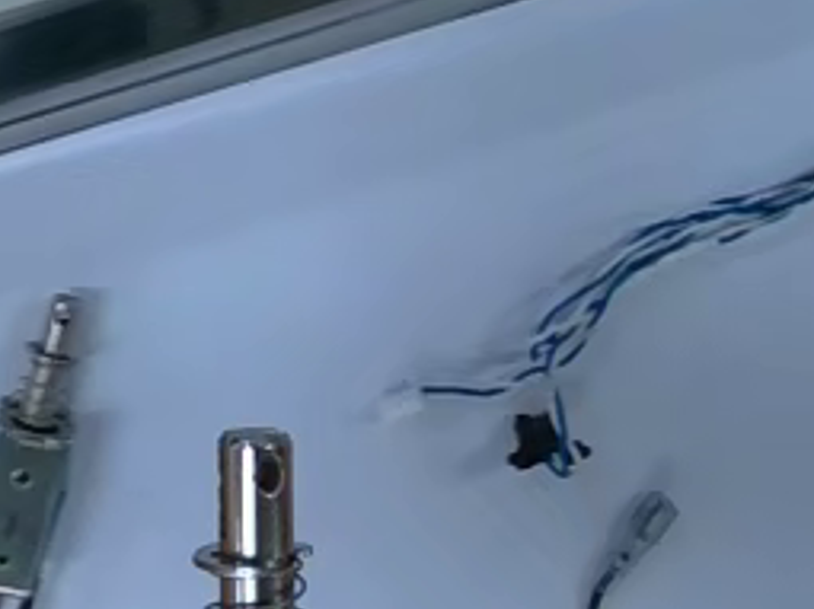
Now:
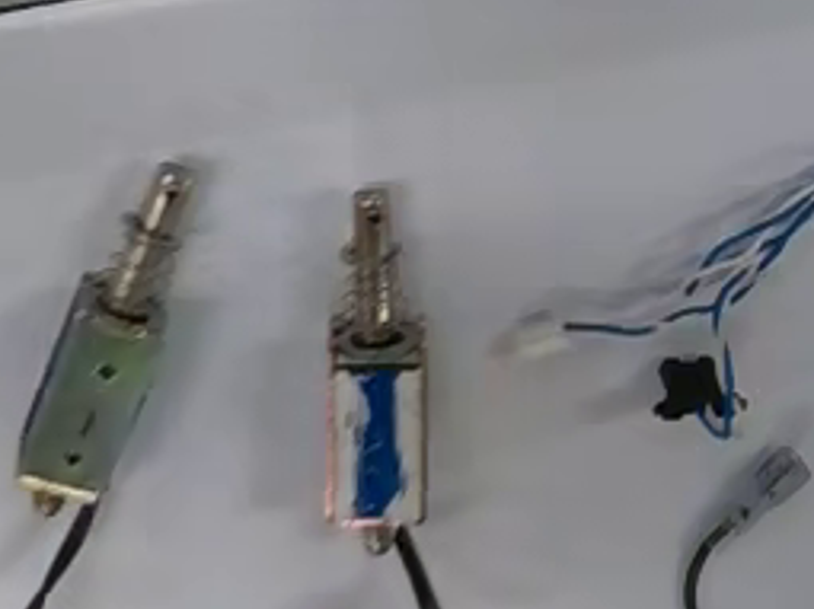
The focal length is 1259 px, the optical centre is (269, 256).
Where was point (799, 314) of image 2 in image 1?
[637, 367]
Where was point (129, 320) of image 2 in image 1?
[41, 432]
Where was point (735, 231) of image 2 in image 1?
[565, 296]
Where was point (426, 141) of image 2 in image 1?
[280, 252]
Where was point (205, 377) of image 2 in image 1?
[118, 478]
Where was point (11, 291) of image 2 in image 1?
out of view
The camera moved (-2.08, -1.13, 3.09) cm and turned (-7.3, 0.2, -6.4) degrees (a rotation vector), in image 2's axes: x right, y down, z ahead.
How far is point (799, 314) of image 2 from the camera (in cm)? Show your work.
In image 1: (637, 367)
Lens distortion: small
Without the rotation = (637, 367) rotated by (7.3, -0.2, 6.4) degrees = (625, 246)
Disparity in x = 625 - 799 = -174 px
Pixels from centre = 625 - 269 = 356 px
Depth = (focal length × move right - pixels from centre × move ahead) / disparity = (1259 × (-2.08) - 356 × 3.09) / (-174) = (-2618.72 - 1100.04) / (-174) = -3718.76 / (-174) = 21.4 cm
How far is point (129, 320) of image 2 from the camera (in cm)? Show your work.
In image 1: (41, 432)
Lens distortion: small
Without the rotation = (41, 432) rotated by (7.3, -0.2, 6.4) degrees = (29, 244)
Disparity in x = 29 - 129 = -100 px
Pixels from centre = 29 - 269 = -240 px
Depth = (focal length × move right - pixels from centre × move ahead) / disparity = (1259 × (-2.08) - (-240) × 3.09) / (-100) = (-2618.72 - (-741.6)) / (-100) = -1877.12 / (-100) = 18.8 cm
